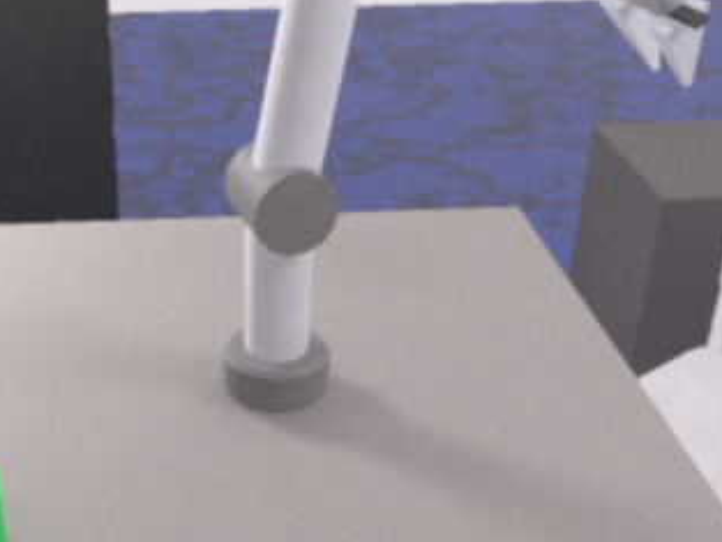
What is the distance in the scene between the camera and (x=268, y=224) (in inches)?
32.12

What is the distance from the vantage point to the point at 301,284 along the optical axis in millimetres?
861

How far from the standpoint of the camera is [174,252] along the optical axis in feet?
3.632

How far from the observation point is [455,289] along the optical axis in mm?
1071

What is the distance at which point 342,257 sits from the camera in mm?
1115

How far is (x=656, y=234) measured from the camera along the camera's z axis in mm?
2389

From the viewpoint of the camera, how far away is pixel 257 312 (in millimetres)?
867

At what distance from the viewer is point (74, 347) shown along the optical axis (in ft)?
3.118

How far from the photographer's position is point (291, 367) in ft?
2.872
